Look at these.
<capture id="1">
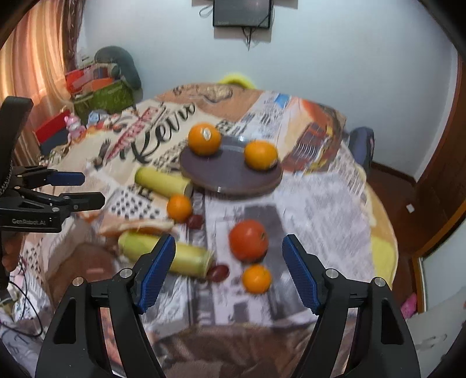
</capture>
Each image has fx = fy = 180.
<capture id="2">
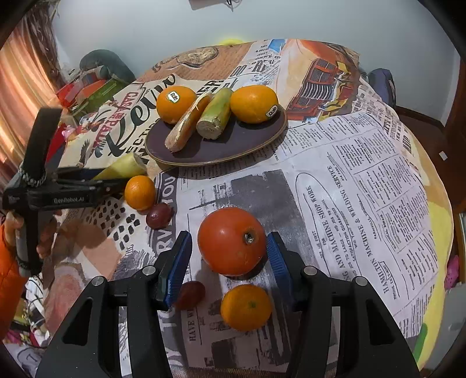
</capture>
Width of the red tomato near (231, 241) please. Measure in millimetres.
45 mm.
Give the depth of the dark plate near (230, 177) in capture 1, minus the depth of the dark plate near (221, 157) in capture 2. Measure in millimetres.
132 mm.
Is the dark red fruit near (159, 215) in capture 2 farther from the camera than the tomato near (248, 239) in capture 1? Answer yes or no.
No.
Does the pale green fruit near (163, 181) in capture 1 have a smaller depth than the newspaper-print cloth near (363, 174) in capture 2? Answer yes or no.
No.
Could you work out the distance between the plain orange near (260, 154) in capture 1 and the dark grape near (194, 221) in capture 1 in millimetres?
166 mm.
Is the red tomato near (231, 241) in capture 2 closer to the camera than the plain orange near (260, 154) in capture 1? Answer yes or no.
Yes.
